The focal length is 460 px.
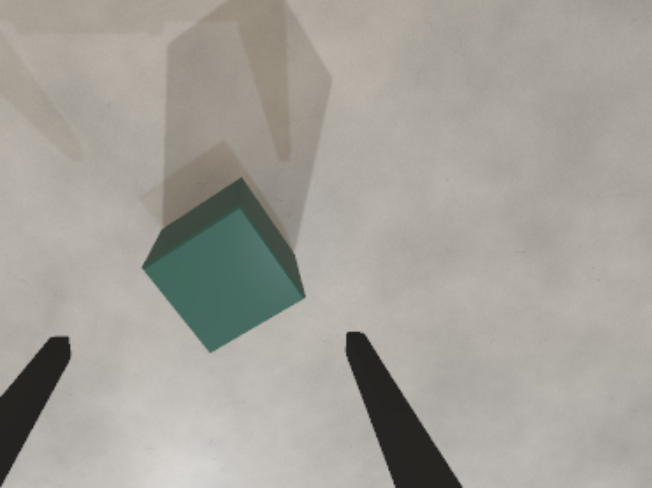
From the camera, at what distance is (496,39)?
196mm

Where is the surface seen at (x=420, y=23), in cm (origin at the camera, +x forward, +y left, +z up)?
(18.8, -3.6, 9.0)

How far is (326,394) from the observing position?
0.813ft

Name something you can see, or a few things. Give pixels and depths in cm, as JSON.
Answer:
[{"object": "cube", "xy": [225, 267], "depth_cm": 16.5}]

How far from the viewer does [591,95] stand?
0.212 metres

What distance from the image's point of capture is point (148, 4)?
0.166m

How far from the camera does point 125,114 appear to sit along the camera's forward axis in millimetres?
179

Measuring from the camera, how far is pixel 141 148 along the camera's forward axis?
18.6cm

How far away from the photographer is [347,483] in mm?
272

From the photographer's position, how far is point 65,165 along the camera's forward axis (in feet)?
0.598
